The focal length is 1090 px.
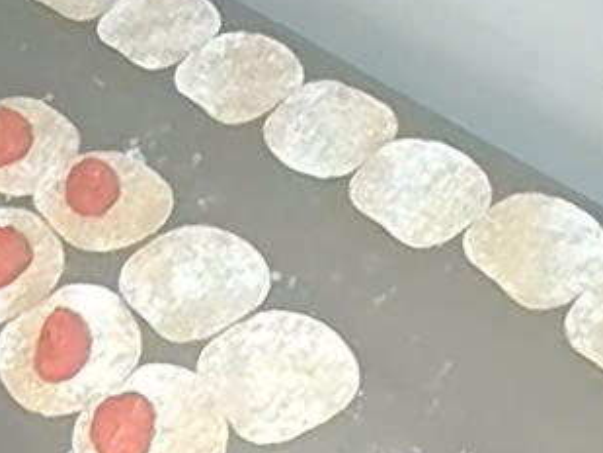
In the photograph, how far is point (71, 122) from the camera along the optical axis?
741 millimetres

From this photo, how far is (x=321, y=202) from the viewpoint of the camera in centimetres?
70.7

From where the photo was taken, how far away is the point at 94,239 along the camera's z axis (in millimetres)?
681

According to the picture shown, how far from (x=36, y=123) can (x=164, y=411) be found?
0.781ft

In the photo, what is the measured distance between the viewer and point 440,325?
2.148 feet

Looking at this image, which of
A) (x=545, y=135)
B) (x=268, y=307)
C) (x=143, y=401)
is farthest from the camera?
(x=545, y=135)

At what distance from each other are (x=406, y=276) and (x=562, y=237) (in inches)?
4.15

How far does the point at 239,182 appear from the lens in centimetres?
71.3

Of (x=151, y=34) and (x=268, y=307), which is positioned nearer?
(x=268, y=307)

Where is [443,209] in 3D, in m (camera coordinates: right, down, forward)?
(0.090, -0.010, 0.710)

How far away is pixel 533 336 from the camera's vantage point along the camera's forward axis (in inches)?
25.75

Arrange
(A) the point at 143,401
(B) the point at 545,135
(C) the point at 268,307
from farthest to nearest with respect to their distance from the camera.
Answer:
1. (B) the point at 545,135
2. (C) the point at 268,307
3. (A) the point at 143,401

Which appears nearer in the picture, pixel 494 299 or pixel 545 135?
pixel 494 299

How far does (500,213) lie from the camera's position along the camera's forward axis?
71.3cm

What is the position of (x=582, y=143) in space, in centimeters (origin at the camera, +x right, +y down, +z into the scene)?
(18.3, -5.4, 73.7)

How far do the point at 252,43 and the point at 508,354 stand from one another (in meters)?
0.30

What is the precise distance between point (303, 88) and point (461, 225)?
0.15 m

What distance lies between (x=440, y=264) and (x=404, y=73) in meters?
0.19

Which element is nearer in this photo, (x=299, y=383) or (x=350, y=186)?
(x=299, y=383)

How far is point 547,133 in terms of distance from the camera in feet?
2.47

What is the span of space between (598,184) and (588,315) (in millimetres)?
111

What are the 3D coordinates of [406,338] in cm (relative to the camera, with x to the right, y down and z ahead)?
(6.1, 6.6, 64.7)

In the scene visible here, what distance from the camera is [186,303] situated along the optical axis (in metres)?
0.65
